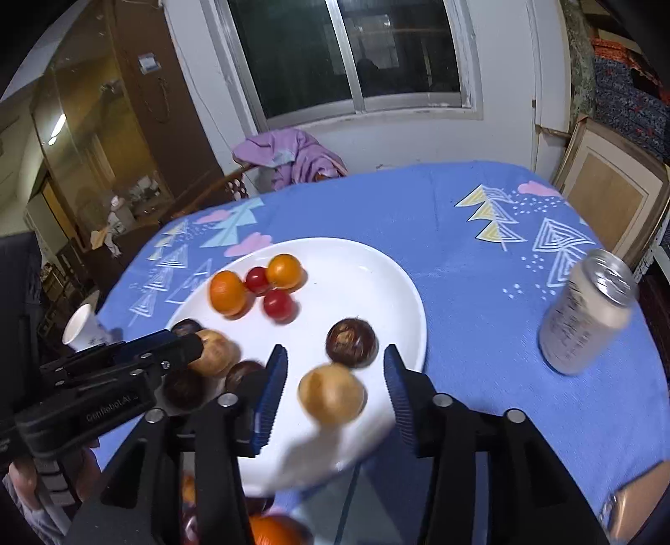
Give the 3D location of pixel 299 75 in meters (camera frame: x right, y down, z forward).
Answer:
(-0.188, -1.067, 0.980)

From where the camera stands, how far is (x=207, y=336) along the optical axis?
0.205m

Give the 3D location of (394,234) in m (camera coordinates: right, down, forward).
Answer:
(0.071, -0.063, 0.307)

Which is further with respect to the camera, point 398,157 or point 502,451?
point 398,157

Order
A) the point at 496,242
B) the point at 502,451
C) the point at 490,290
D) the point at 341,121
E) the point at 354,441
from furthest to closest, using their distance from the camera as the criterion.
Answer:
1. the point at 341,121
2. the point at 496,242
3. the point at 490,290
4. the point at 354,441
5. the point at 502,451

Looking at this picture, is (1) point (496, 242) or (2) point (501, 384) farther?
(1) point (496, 242)

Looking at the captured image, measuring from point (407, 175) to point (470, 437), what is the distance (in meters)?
0.419

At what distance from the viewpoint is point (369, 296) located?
0.775 ft

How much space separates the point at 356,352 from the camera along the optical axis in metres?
0.180

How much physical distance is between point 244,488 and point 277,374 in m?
0.090

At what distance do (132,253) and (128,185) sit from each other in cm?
52.5

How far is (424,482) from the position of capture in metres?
0.129

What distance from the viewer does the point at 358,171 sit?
120.2 centimetres

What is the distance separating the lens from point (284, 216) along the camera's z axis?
1.289ft

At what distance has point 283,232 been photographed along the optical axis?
362mm

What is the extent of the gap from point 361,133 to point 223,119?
0.719 metres

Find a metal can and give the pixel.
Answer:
[586, 310]

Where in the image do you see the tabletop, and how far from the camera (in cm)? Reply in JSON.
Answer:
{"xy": [482, 235], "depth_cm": 27.0}

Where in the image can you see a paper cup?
[84,329]

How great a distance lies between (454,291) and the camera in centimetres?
23.1
